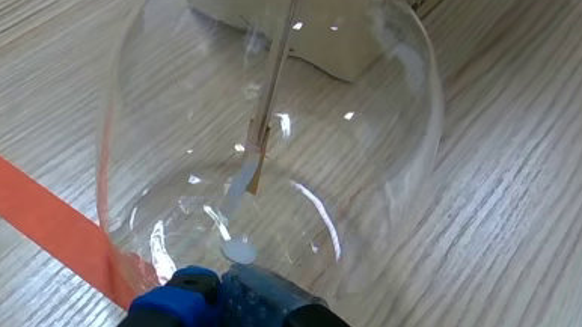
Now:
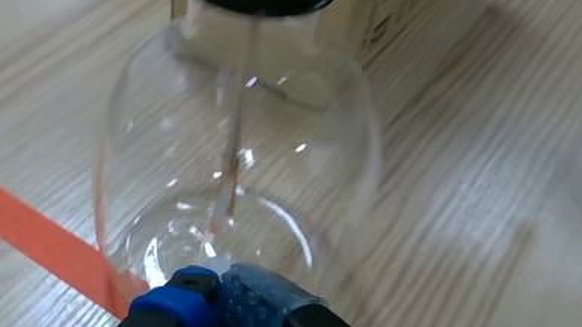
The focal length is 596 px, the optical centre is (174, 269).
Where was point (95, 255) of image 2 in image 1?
[95, 231]
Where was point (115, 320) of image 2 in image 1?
[114, 307]
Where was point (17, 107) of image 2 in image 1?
[14, 61]
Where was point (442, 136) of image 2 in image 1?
[485, 118]
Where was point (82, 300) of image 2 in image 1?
[77, 282]
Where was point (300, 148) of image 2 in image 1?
[348, 116]
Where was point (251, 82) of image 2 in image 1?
[297, 26]
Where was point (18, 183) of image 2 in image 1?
[12, 145]
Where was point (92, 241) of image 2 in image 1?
[92, 216]
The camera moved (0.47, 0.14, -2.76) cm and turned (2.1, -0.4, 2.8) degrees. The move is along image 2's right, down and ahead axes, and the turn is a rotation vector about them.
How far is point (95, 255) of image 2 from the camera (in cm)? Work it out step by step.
In image 1: (95, 231)
Lens distortion: small
With the camera's turn undone = (95, 231) rotated by (-2.1, 0.4, -2.8) degrees = (98, 257)
Disparity in x = 98 - 95 = 3 px, too small to triangulate
Depth by eye: about 23.8 cm
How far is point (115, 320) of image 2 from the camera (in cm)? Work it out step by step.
In image 1: (114, 307)
Lens distortion: small
With the camera's turn undone = (114, 307) rotated by (-2.1, 0.4, -2.8) degrees = (120, 332)
Disparity in y = 332 - 320 = 12 px
Pixels from centre = 332 - 269 = 63 px
Depth = (focal length * move down - pixels from centre * move ahead) / disparity = (596 * 0.14 - 63 * (-2.76)) / 12 = (83.44 - (-173.88)) / 12 = 257.32 / 12 = 21.4 cm
